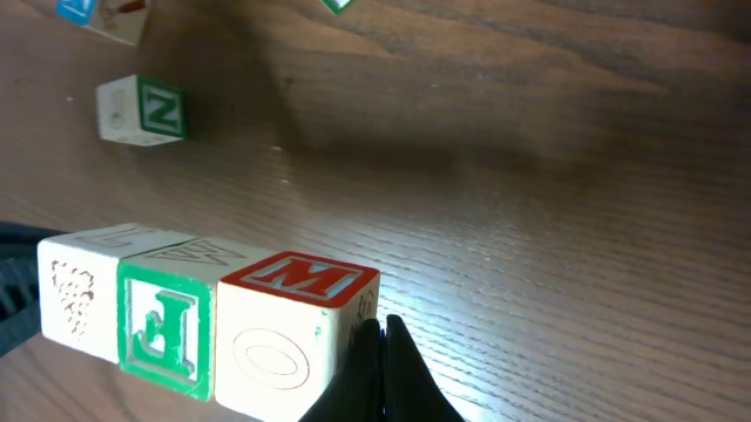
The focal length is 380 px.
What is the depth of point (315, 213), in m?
0.190
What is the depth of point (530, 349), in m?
0.156
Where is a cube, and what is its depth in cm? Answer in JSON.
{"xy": [139, 103], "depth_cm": 19.3}
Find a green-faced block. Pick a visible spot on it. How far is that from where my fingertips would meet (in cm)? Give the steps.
Where the fingertips would meet: at (371, 349), depth ≈ 9.5 cm
Green-faced block: at (166, 299), depth ≈ 9.2 cm
Ahead = object depth - fingertip depth = 9.2 - 9.5 = -0.3 cm
Right of the fingertips ≈ -5.0 cm
Down from the fingertips ≈ -1.3 cm
Distance = √(ahead² + right² + down²) = √((-0.3)² + (-5.0)² + (-1.3)²) = 5.2 cm
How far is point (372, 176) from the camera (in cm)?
17.9
